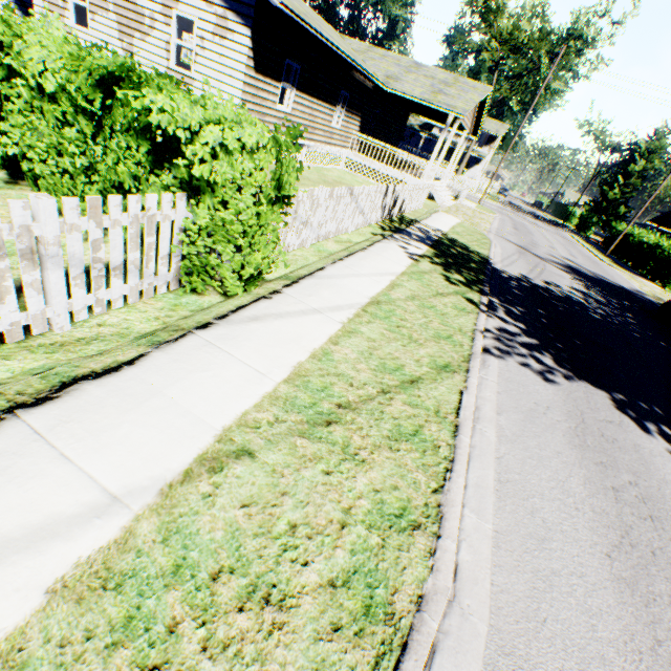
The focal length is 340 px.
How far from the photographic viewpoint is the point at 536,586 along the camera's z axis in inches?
109

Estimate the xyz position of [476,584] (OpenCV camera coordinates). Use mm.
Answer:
(1106, 1953, 2631)

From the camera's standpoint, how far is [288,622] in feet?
6.46

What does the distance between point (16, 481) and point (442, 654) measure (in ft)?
9.57

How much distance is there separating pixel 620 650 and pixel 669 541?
1873mm

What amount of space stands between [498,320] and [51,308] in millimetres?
7887

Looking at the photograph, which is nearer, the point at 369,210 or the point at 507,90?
the point at 369,210

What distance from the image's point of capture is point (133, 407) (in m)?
2.77

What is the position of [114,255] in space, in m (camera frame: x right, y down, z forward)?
(-2.22, -0.81, 3.38)

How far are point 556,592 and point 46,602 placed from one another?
3.56 meters

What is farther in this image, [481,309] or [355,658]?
[481,309]

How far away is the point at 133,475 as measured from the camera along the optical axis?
2.34m

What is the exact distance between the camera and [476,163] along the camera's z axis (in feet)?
184

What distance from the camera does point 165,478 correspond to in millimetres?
2395

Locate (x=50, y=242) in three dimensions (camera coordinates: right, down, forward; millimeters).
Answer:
(-2376, -775, 2801)

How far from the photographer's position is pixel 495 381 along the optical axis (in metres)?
5.37

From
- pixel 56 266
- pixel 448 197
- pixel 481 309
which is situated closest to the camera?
pixel 56 266

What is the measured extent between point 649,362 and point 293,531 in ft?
35.4

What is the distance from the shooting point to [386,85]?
17516 mm

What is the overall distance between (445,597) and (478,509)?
1.07m

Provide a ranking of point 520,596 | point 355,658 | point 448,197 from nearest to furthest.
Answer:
1. point 355,658
2. point 520,596
3. point 448,197

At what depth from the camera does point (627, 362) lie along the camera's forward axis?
8273 mm

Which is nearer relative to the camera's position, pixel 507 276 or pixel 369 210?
pixel 369 210
